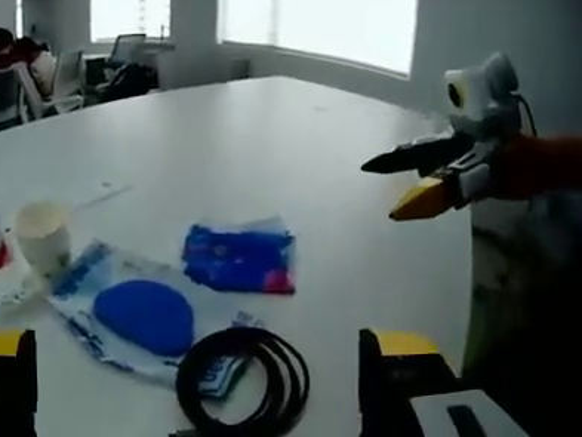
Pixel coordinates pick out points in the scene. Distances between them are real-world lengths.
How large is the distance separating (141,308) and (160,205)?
216 mm

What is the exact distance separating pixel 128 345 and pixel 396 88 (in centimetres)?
228.7

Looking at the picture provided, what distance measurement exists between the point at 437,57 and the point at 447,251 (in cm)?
183.8

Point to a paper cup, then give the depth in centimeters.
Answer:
(43, 237), 24.3 centimeters

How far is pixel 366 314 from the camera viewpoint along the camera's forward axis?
348 millimetres

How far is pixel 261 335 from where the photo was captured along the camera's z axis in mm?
285

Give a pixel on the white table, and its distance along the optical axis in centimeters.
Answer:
(242, 142), 71.1 centimeters

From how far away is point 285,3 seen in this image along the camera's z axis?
222.4cm

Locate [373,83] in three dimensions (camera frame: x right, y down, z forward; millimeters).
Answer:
(666, -968, 2149)

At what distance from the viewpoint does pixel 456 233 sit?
0.523 m

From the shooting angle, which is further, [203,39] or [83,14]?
[83,14]

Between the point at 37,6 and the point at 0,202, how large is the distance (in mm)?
6611

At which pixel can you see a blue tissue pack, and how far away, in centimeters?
(242,258), 37.3 centimeters

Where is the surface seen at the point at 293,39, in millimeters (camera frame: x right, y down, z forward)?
(95, -1495, 2362)

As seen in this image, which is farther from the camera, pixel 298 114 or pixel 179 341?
pixel 298 114

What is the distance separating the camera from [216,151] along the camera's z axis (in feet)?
2.136

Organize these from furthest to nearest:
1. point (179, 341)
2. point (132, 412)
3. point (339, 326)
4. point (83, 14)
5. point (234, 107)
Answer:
point (83, 14)
point (234, 107)
point (339, 326)
point (179, 341)
point (132, 412)

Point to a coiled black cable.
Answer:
(243, 384)

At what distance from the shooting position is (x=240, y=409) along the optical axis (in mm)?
234

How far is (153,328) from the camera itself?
0.271 meters

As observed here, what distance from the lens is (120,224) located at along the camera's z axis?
404 mm
